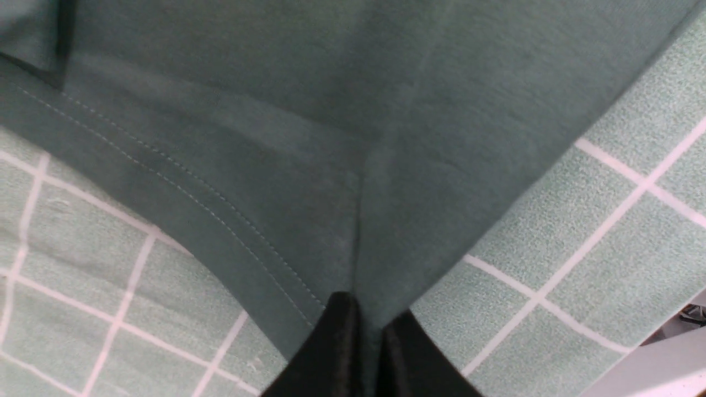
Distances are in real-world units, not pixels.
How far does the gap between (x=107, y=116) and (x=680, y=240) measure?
16.9 centimetres

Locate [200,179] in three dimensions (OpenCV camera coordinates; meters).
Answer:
(-0.047, -0.008, 0.151)

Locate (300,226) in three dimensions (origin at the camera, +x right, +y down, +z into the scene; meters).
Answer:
(-0.017, 0.007, 0.152)

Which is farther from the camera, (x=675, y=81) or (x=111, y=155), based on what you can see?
(x=111, y=155)

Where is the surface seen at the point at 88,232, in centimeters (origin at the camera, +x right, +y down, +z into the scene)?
(-8.7, 0.9, 16.3)

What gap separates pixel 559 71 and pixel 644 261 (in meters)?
0.06

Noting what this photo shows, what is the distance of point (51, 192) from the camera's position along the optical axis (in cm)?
15.7

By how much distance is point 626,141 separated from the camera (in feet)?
0.44

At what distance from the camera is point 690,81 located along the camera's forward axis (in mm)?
124

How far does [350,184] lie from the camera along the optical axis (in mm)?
145

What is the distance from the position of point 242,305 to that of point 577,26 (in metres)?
0.13

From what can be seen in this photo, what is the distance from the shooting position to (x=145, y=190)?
0.15 m

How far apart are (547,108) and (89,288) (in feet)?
0.52

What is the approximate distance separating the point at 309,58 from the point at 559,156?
0.07 metres

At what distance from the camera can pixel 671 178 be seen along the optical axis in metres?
0.14

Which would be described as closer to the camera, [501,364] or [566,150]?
[566,150]

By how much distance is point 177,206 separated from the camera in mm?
154

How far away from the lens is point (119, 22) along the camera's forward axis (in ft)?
0.43

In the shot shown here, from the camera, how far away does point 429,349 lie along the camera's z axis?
0.09 m

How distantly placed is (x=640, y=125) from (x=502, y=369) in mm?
90

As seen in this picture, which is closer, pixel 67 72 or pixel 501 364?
pixel 67 72
